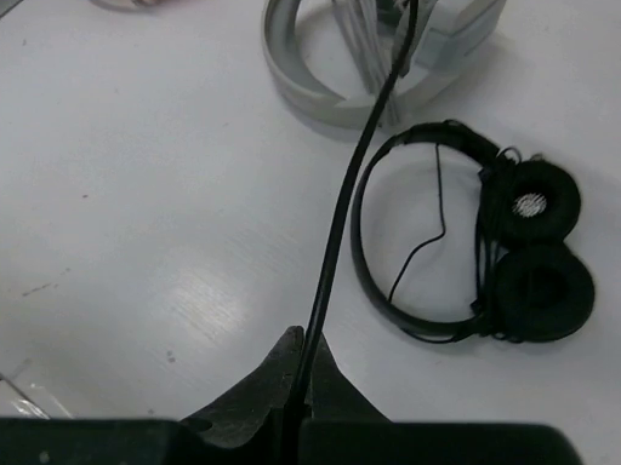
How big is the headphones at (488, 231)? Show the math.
Actual span ≈ 15.3 cm
Opposite edges: (351, 231), (569, 231)
Span in the image = 569 - 351 = 218 px
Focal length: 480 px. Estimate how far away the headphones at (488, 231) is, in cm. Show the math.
Depth = focal length · actual span / span in the image = 480 · 15.3 / 218 = 33.7 cm
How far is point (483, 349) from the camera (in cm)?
34.2
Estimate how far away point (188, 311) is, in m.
0.364
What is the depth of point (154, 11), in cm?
48.4
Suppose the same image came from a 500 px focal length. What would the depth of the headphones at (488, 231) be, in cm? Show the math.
Depth = focal length · actual span / span in the image = 500 · 15.3 / 218 = 35.1 cm
